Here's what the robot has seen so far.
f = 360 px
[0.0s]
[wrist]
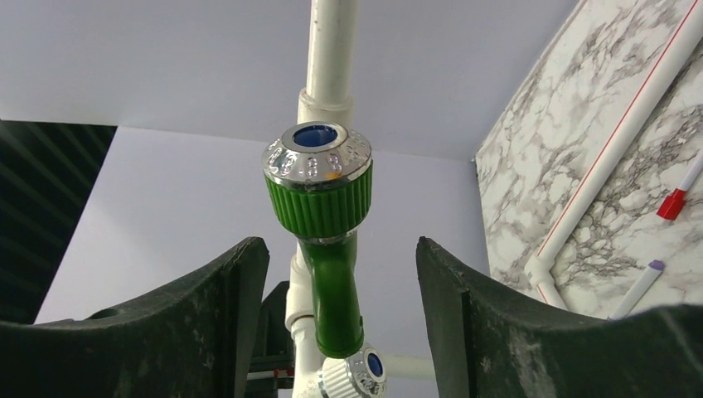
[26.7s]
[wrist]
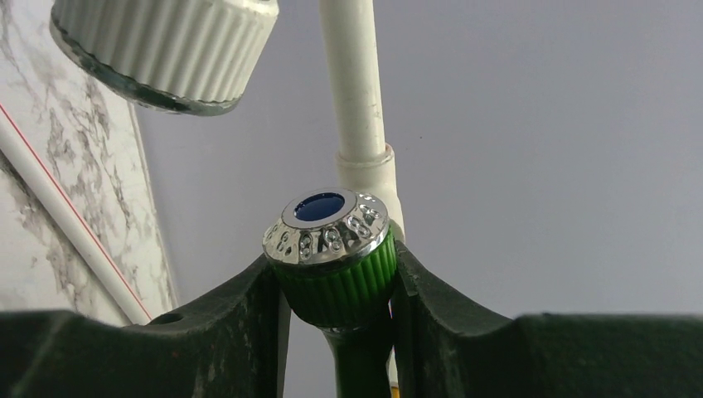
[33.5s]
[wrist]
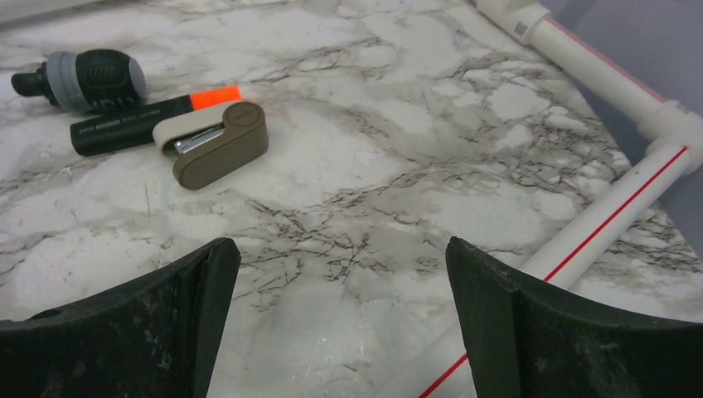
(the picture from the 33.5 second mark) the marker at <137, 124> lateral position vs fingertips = left 0.130 meters
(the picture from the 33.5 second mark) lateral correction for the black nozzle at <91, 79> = left 0.154 meters
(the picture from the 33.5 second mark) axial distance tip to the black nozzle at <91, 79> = 0.114 meters
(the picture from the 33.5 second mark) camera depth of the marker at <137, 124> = 0.224 meters
